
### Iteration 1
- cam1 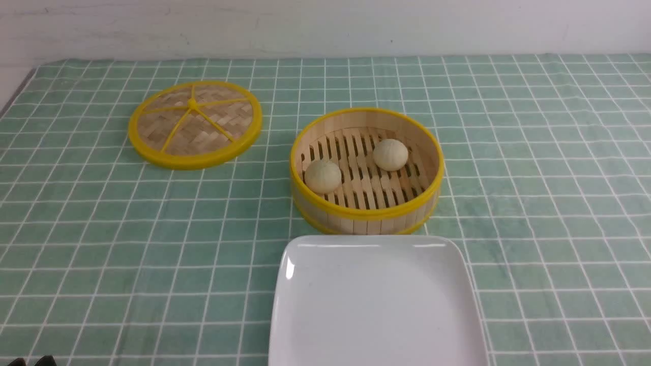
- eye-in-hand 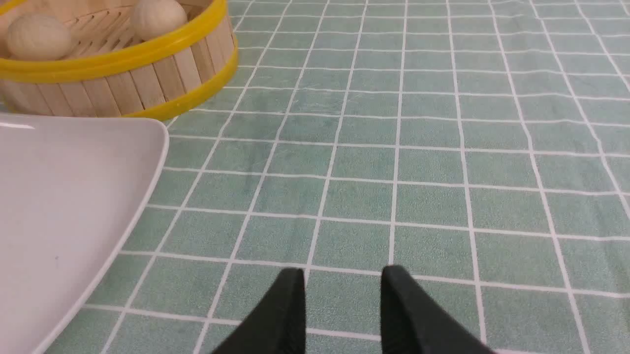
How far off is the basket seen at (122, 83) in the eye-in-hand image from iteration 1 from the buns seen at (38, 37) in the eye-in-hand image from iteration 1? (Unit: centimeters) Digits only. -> 12.4
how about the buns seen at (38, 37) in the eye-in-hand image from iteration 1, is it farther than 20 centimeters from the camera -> yes

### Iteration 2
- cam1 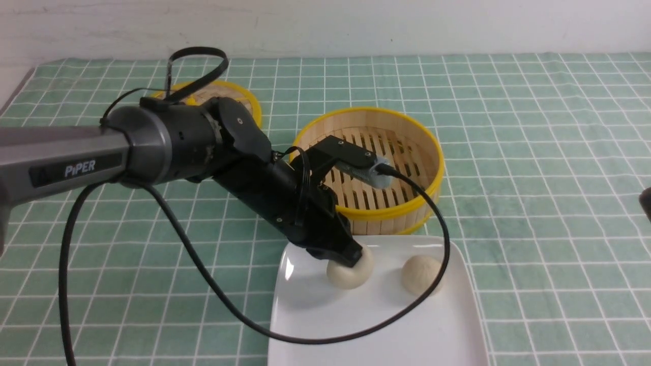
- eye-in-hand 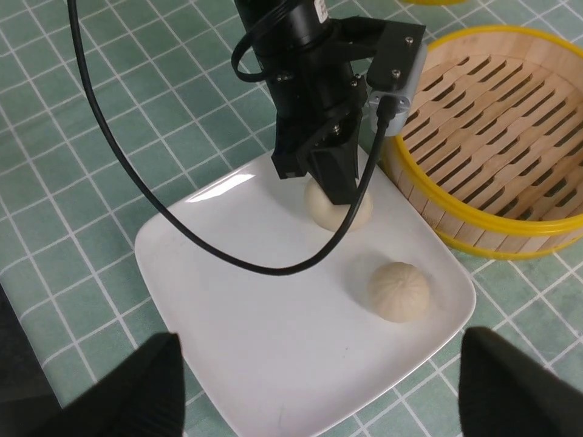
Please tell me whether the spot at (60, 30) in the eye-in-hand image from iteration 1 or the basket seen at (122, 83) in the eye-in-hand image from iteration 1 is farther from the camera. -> spot at (60, 30) in the eye-in-hand image from iteration 1
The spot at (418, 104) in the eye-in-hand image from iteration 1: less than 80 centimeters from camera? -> yes
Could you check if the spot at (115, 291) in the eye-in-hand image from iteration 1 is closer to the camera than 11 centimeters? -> no
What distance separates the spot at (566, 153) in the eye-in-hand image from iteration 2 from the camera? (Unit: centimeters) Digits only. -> 53.7
